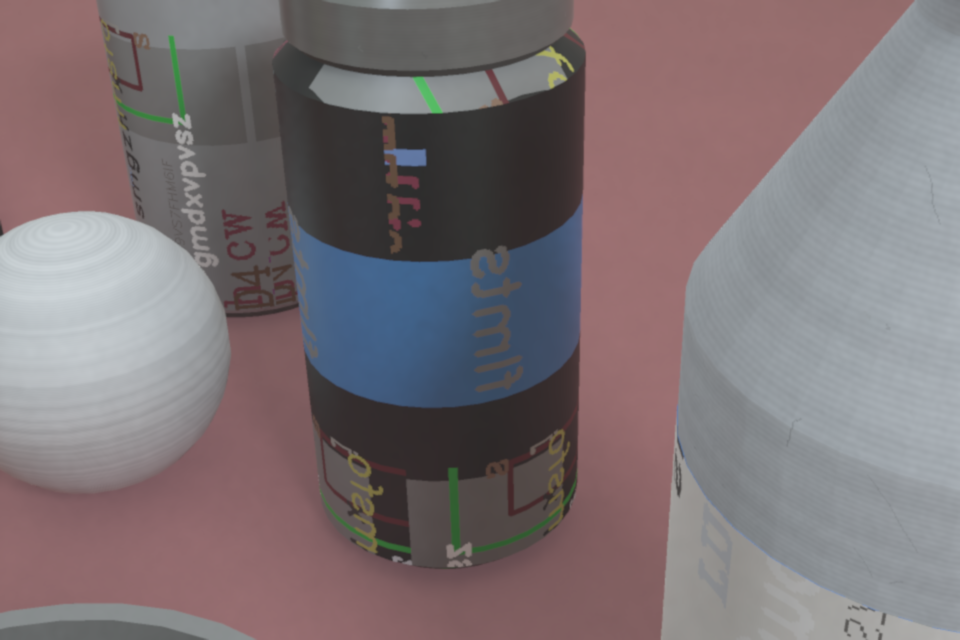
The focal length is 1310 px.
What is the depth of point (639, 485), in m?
0.32
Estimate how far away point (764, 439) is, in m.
0.14
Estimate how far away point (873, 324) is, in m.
0.13
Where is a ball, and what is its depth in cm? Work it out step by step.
Location: (104, 352)
Edge pixels: (115, 215), (115, 489)
Apparent size = 489 - 215 = 274 px
Real size ~ 6.3 cm
Distance = focal length * real size / apparent size = 1310 * 6.3 / 274 = 30.1 cm
